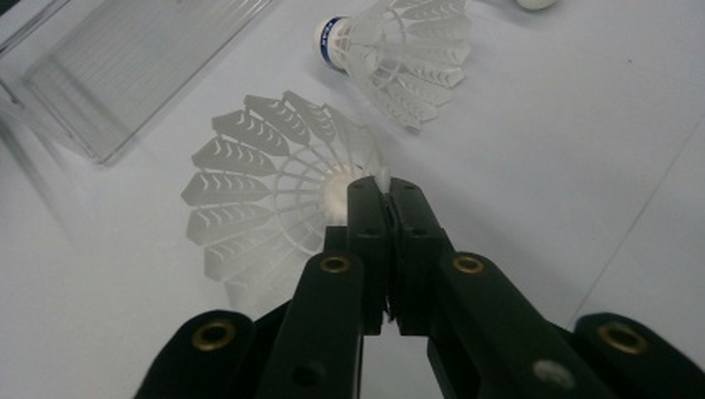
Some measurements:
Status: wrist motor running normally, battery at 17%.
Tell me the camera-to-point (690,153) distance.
14.3 cm
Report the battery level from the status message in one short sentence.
The battery is at 17%.
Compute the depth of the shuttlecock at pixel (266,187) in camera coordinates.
16.4 cm
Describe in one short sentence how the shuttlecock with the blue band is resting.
It is lying on its side.
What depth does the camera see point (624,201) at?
14.1 cm
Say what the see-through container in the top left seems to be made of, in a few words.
Clear plastic
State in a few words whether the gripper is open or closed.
Closed, or nearly so
